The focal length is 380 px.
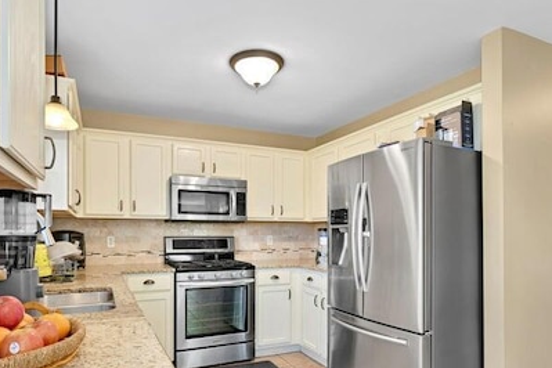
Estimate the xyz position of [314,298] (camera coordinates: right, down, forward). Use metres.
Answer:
(0.36, 1.09, 3.55)

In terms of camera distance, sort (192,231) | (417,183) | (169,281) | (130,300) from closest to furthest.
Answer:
(130,300), (417,183), (169,281), (192,231)

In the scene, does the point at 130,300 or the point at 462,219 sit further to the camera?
the point at 462,219

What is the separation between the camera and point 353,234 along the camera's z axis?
2.60 m

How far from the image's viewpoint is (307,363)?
136 inches

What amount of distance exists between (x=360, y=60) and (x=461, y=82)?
33.9 inches

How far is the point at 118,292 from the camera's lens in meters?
2.06

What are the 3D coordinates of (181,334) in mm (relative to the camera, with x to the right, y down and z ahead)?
(-833, 1328, 3215)

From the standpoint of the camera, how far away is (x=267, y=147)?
4385 mm

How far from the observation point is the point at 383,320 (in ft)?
7.69

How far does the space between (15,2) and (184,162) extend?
2948mm

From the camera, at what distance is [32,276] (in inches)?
52.2

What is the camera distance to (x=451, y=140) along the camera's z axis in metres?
2.60

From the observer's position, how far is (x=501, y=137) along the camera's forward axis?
2310 millimetres

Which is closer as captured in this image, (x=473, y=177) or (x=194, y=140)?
(x=473, y=177)

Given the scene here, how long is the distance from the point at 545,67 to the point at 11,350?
3066mm

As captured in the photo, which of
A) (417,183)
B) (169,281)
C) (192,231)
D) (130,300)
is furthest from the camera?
(192,231)

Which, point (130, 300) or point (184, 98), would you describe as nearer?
point (130, 300)

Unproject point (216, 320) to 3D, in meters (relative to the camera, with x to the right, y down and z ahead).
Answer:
(-0.56, 1.28, 3.44)

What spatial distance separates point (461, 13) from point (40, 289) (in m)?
2.47

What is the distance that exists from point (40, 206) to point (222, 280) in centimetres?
180

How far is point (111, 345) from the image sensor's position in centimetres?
106

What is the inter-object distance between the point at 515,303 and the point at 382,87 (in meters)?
1.89
